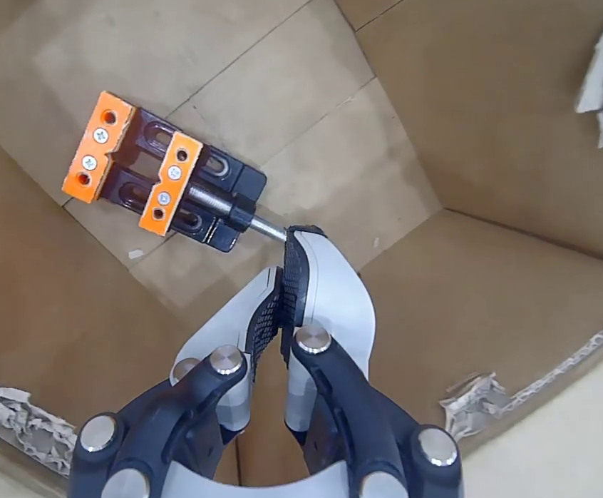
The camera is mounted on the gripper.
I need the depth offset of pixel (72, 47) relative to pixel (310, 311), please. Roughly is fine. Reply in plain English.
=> With pixel (310, 311) set to zero depth, pixel (72, 47) sits at 91 mm.
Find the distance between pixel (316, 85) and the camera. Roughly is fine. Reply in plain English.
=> The estimated depth of pixel (316, 85) from the camera is 238 mm.
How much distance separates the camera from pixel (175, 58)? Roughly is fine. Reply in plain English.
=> The scene depth at pixel (175, 58) is 209 mm.
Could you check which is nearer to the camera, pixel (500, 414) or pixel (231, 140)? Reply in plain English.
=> Of pixel (500, 414) and pixel (231, 140), the one in front from the camera's view is pixel (500, 414).
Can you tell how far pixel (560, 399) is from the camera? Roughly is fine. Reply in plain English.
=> In camera coordinates, pixel (560, 399) has a depth of 150 mm.
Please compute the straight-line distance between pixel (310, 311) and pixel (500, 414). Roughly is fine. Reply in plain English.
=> Going straight from pixel (310, 311) to pixel (500, 414) covers 107 mm.
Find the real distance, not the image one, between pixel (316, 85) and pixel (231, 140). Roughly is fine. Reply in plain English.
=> The estimated distance from pixel (231, 140) to pixel (316, 85) is 70 mm.
